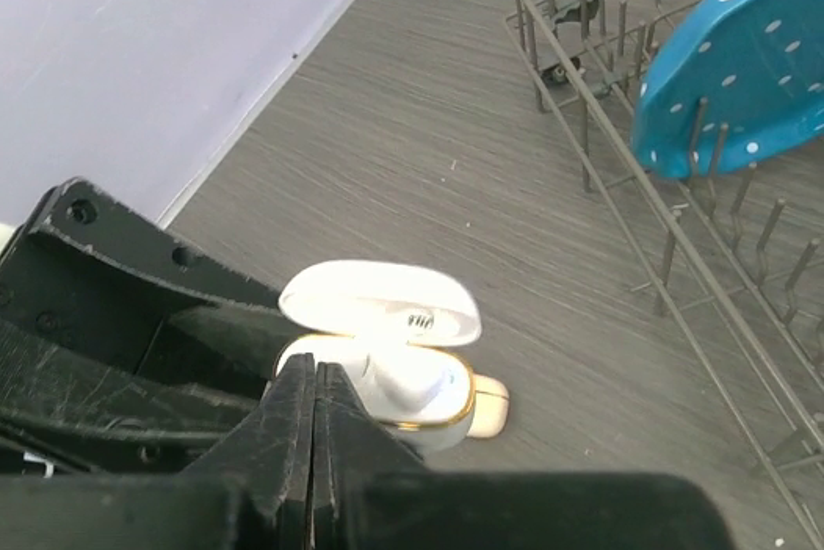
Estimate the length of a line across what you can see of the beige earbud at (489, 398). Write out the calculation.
True size ≈ 4.2 cm
Opposite edges: (486, 437), (492, 378)
Apparent size = sqrt((492 - 486)^2 + (437 - 378)^2) = 59 px
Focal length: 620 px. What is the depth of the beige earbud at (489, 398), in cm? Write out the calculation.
Distance from the camera = focal length * true size / apparent size = 620 * 4.2 / 59 = 44.1 cm
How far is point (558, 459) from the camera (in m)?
0.419
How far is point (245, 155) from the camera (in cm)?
66.8
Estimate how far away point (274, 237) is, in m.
0.602
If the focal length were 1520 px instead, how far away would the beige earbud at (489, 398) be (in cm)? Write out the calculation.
Distance from the camera = focal length * true size / apparent size = 1520 * 4.2 / 59 = 108.2 cm
